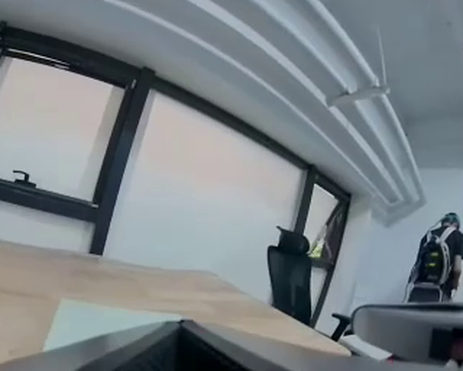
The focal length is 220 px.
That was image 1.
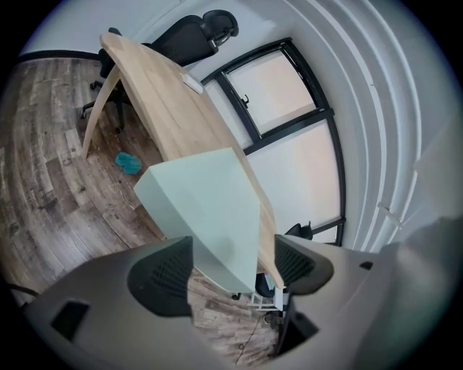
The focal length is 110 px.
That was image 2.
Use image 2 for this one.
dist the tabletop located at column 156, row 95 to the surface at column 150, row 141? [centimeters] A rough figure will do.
Approximately 96 cm.
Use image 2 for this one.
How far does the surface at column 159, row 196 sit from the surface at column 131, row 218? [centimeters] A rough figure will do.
Approximately 79 cm.
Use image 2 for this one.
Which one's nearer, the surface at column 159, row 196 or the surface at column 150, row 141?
The surface at column 159, row 196.
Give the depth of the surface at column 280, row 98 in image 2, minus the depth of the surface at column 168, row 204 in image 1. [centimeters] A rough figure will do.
-41 cm.
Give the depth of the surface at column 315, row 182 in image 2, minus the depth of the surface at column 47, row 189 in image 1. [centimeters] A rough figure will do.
31 cm.
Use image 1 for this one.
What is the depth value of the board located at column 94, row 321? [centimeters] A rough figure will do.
Approximately 25 cm.
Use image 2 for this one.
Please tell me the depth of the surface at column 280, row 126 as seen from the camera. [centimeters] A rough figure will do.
Approximately 94 cm.
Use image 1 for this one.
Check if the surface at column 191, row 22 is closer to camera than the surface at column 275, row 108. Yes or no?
Yes.
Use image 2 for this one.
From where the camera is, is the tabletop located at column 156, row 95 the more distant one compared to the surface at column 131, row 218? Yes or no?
No.
